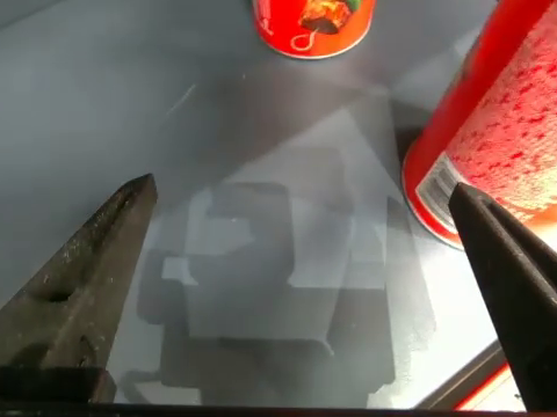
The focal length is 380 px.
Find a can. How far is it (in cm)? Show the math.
Position in the image: (310, 29)
Endpoints: (258, 29), (368, 29)
Size in the image = 368 - 258 = 110 px
Real size ≈ 6.0 cm
Depth = focal length × real size / size in the image = 380 × 6.0 / 110 = 20.7 cm
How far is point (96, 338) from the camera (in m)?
0.086
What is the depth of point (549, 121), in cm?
9.8
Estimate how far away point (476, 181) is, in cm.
12.9
